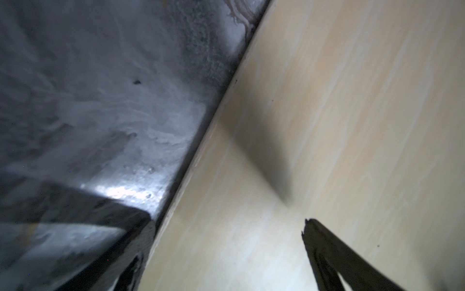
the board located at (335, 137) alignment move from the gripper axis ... right: 7.9 cm, then up: 3.4 cm
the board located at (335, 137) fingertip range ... 9.7 cm
